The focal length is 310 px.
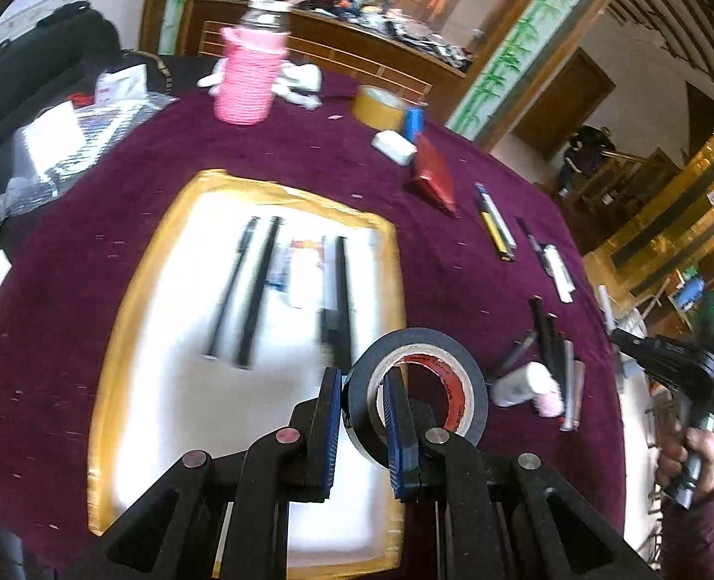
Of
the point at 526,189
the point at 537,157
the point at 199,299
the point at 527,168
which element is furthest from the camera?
the point at 537,157

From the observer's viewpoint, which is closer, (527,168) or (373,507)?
(373,507)

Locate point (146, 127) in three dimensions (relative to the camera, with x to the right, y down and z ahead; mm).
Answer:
(-283, -222, 298)

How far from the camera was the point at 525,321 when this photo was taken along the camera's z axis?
379 millimetres

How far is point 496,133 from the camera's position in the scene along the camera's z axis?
1157mm

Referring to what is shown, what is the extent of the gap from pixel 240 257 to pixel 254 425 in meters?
0.141

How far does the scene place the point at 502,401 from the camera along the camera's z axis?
27.7 cm

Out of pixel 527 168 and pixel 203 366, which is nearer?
pixel 203 366

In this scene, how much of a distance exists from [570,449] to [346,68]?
1281mm

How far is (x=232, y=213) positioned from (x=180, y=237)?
0.062 meters

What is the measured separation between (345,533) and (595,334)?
0.562 meters

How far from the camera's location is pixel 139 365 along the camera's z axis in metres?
0.167

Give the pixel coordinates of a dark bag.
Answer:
(34, 77)

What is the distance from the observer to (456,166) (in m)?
0.547

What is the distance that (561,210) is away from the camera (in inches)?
100.35

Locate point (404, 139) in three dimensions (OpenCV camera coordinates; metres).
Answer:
(0.078, -0.248, 0.456)

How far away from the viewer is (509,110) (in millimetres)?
1060

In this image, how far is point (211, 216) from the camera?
254mm

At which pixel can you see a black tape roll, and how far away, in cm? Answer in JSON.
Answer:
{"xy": [419, 390], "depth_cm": 26.0}

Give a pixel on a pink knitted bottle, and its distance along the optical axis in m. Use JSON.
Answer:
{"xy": [251, 75], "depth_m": 0.301}
